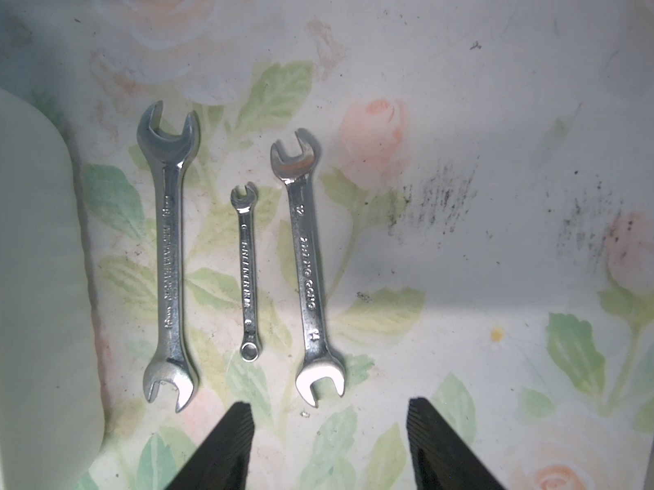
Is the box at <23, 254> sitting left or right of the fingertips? left
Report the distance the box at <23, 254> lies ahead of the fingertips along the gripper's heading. 2.0 in
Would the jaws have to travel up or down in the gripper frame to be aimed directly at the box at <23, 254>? up
